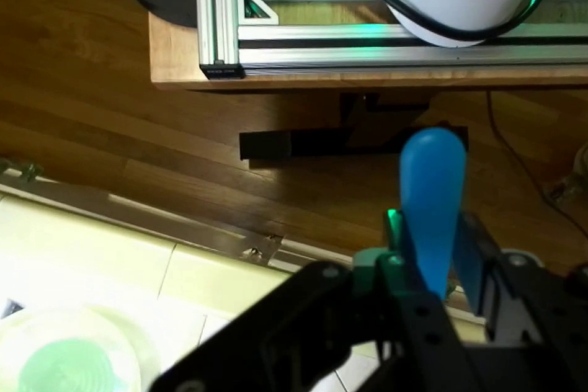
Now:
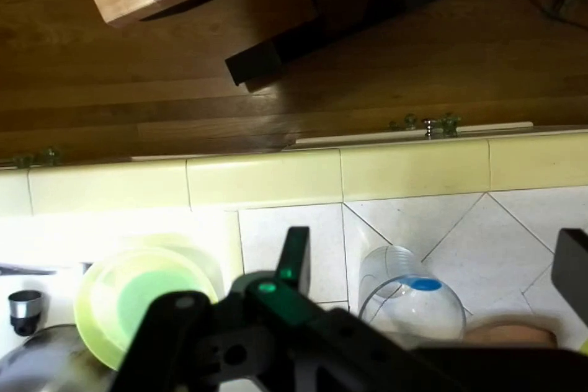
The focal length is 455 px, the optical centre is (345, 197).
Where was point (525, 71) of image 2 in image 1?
[511, 242]
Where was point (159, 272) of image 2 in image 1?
[88, 342]
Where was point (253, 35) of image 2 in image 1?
[273, 119]
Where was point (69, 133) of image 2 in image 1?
[56, 142]
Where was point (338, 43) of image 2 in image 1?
[350, 155]
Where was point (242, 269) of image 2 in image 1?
hidden
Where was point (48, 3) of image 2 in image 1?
[96, 22]
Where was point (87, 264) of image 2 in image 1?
[17, 306]
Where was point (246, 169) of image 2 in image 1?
[233, 275]
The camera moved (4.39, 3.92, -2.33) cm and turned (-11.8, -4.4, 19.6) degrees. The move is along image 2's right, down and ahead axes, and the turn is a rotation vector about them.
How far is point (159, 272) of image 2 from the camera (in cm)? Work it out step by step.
Same point in image 1: (88, 342)
Lens distortion: small
Corrected for the turn = (88, 342) rotated by (11.8, 4.4, -19.6) degrees = (187, 306)
Disparity in y = 306 − 272 = 34 px
Pixels from centre = 306 − 197 = 109 px
Depth = (focal length × move down − pixels from centre × move ahead) ÷ disparity = (455 × 3.92 − 109 × (-2.33)) ÷ 34 = (1783.6 − (-253.97)) ÷ 34 = 2037.57 ÷ 34 = 59.9 cm
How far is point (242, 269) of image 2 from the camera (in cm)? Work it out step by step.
Same point in image 1: hidden, so can't triangulate
Depth by eye ≈ 48.6 cm
